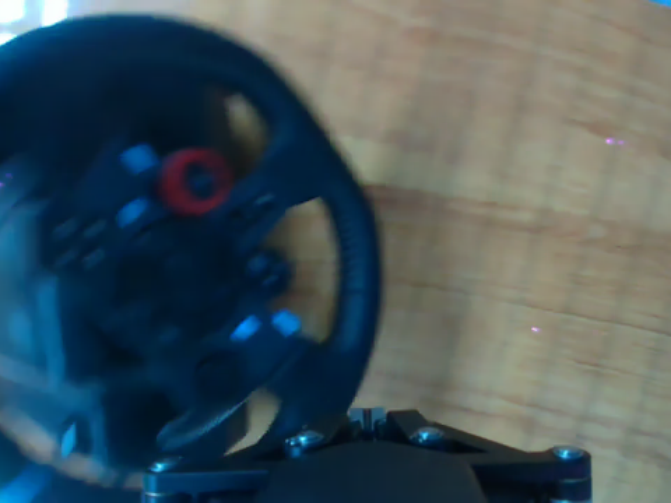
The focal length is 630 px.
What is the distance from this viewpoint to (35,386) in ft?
1.334

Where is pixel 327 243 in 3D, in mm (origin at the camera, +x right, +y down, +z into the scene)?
(-6, -6, 508)

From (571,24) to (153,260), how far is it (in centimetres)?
36.8

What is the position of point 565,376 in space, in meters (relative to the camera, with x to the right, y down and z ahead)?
(0.187, 0.102, 0.504)

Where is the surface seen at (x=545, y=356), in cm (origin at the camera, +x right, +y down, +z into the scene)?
(17.1, 8.6, 50.4)

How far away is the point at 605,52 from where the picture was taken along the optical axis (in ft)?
1.601

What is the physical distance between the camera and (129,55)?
314mm

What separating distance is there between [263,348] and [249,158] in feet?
0.391

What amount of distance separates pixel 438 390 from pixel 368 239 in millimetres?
164

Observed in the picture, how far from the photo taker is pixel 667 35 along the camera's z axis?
0.484 m

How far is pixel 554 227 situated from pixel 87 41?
36.0 cm

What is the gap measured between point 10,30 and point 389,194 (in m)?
0.327

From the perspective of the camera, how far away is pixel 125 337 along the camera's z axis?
0.343m

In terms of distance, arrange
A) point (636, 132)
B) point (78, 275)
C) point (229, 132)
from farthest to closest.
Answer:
point (636, 132) → point (229, 132) → point (78, 275)

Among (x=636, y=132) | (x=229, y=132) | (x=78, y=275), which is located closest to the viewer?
(x=78, y=275)

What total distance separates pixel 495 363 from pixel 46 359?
1.062 ft

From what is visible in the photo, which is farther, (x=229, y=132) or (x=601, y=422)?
(x=601, y=422)

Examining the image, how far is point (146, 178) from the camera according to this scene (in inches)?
13.04

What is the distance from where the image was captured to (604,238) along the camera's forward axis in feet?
1.628

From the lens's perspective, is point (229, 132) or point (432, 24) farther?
point (432, 24)

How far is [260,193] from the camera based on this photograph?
379 millimetres

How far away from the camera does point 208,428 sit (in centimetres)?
40.2
